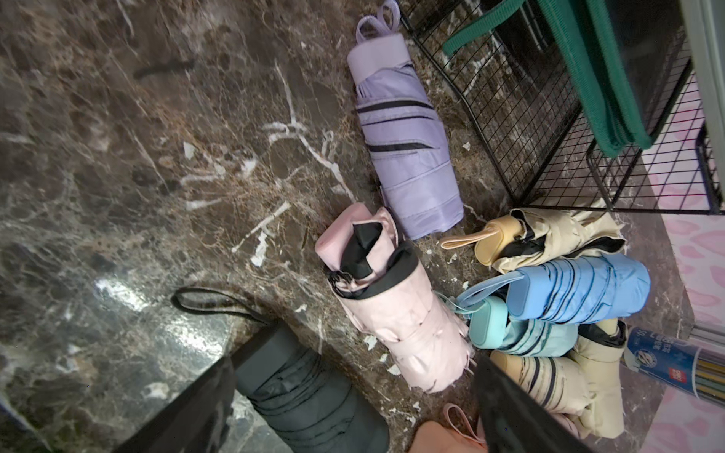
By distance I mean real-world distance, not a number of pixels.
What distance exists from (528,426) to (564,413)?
0.412 meters

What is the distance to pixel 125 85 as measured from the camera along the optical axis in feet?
0.524

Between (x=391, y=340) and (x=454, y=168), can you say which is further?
(x=454, y=168)

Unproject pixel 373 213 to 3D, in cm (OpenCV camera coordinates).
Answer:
(1.0, -1.2, 24.3)

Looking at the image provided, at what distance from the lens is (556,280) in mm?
268

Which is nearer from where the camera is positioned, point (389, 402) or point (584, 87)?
point (584, 87)

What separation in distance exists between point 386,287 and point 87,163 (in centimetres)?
20.9

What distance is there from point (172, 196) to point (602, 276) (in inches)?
15.86

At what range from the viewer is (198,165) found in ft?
0.592

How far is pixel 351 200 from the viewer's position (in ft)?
0.765

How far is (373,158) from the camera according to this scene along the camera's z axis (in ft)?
0.730

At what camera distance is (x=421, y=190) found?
0.216m

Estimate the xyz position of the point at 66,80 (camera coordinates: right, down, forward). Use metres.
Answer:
(-0.180, -0.083, 0.148)

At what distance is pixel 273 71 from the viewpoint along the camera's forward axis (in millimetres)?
196

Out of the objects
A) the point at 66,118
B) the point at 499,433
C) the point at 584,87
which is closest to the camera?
the point at 499,433

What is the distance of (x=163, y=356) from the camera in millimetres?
180

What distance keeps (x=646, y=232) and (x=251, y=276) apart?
65.9 cm

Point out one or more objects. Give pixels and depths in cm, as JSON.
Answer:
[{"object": "black umbrella", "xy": [309, 394], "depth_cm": 19.7}]
